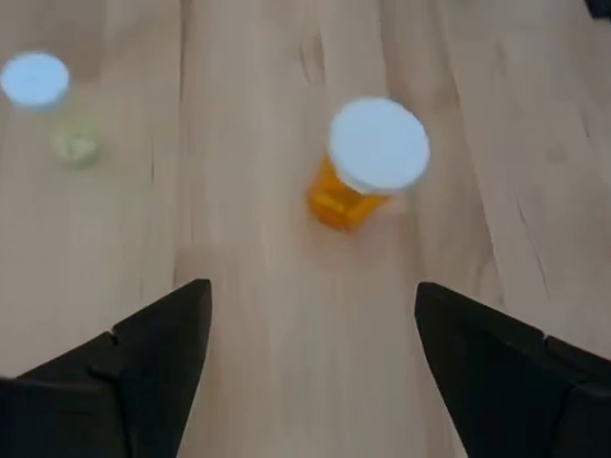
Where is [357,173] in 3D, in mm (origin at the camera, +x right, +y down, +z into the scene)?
(21, -23, 173)

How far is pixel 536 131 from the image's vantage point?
28.9 centimetres

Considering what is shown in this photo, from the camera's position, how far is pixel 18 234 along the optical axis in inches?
7.84

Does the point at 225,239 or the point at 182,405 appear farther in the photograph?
the point at 225,239

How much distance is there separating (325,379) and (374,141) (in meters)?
0.120

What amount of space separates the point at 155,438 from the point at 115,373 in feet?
0.065

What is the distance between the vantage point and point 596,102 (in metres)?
0.309

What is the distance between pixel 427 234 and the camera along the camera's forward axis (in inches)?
9.70

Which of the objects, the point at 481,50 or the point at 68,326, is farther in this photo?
the point at 481,50

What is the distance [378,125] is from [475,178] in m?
0.114

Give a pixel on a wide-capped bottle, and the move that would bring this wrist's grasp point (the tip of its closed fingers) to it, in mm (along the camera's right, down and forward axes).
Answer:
(364, 167), offset (20, -46, 65)

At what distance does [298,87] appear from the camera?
0.260 m

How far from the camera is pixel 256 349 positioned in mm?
207

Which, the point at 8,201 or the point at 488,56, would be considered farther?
the point at 488,56

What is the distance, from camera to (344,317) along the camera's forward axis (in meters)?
0.221

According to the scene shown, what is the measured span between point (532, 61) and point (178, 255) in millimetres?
286

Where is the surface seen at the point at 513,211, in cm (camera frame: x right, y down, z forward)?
(13.0, -1.1, 26.4)

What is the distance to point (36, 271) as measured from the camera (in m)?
0.196
